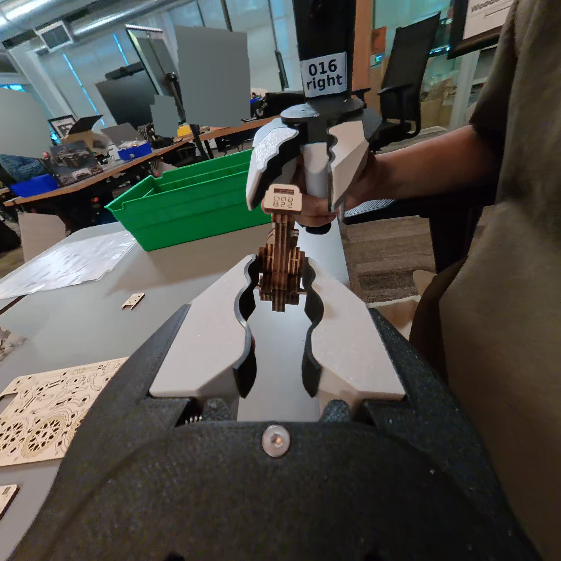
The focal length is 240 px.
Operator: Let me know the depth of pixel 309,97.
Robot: It's roughly 9 in from the lens.
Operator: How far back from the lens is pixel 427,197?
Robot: 13 in, roughly.
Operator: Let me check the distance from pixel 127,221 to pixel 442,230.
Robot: Close to 21 in.
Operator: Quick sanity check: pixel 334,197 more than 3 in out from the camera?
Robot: yes
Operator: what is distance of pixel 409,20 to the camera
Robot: Somewhere near 155 in.
